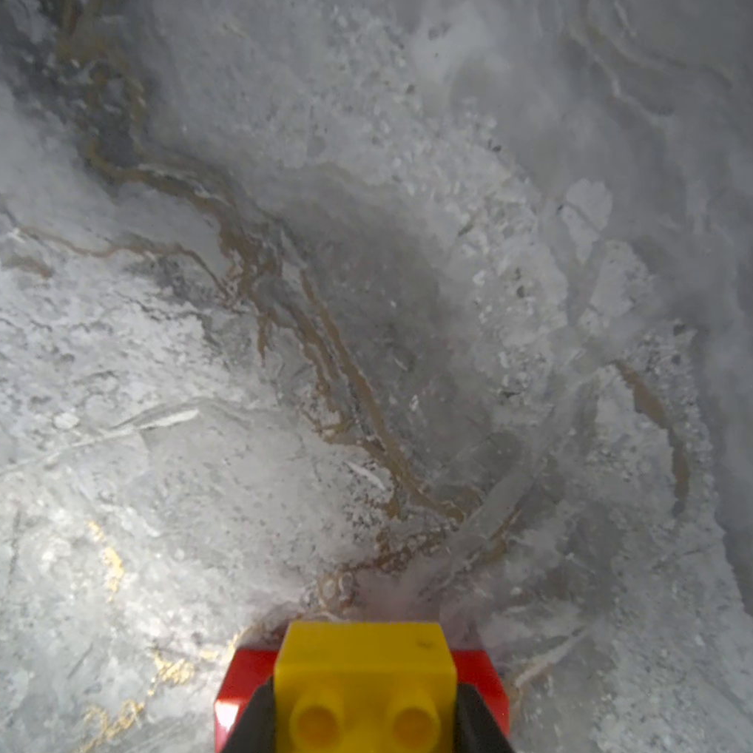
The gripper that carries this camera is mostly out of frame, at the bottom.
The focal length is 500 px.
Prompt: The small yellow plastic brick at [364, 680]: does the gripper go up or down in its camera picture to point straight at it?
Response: up

